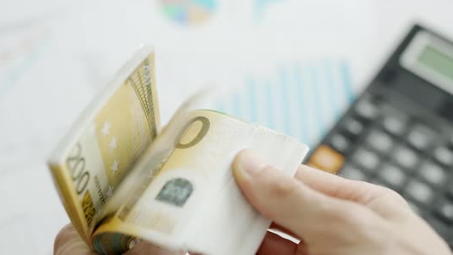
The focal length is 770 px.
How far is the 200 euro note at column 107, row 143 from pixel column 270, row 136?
About 8.5 centimetres, straight-line.
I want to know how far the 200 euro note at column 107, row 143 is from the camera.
About 36.5 centimetres from the camera.
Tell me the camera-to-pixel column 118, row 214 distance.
About 36.2 centimetres.
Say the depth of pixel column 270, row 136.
Pixel column 270, row 136 sits about 39.4 centimetres away.
